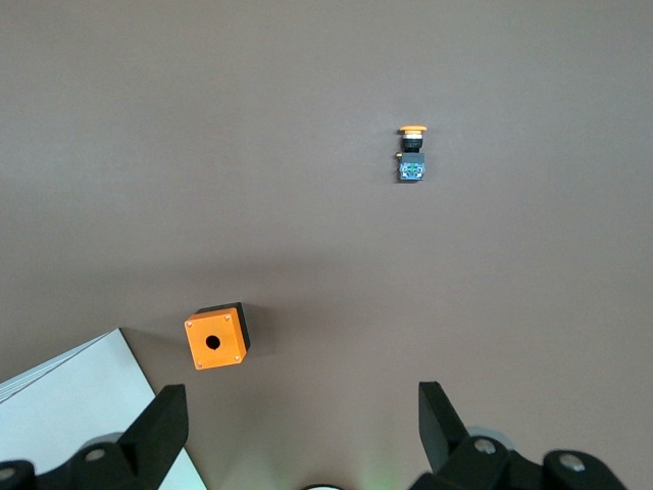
What's the depth to the spot at pixel (592,435)?
64.6 cm
How far back from the lens is the spot at pixel (409,399)?
64.6 cm
please estimate depth for the spot at pixel (77,252)
62.9 cm
the depth at the spot at pixel (501,203)?
59.7 cm
